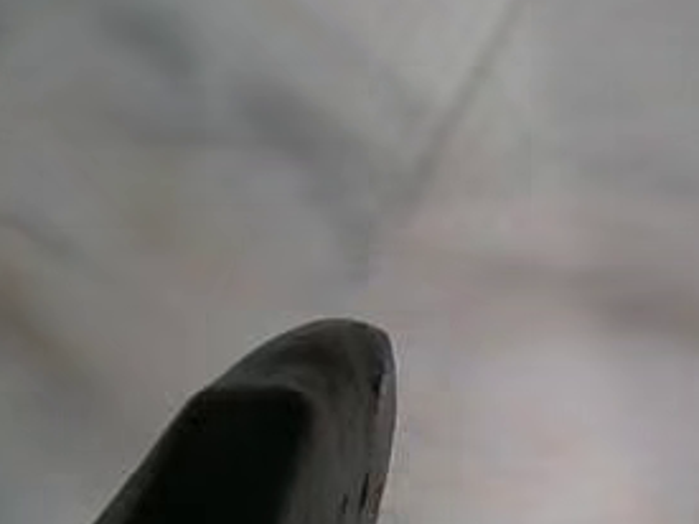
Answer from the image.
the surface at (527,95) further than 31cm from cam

Yes.

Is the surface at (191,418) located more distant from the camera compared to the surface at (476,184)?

No.

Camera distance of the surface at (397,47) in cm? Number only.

67.4

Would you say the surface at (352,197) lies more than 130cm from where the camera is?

No.

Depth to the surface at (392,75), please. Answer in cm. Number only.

67.3

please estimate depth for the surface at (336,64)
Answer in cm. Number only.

67.8

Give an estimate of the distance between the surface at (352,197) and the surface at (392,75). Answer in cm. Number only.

8.2

